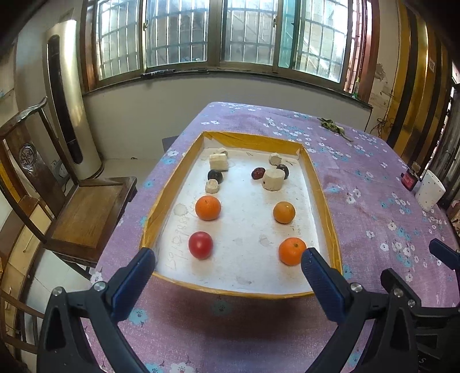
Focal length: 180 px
- Looking from the camera, on which side of the tomato at column 200, row 244 would you fail to find the orange at column 291, row 249, right or left?
- Left.
- Scanning the image column by column from right to left, which do you reach first, the tomato at column 200, row 244 or the orange at column 291, row 249?
- The orange.
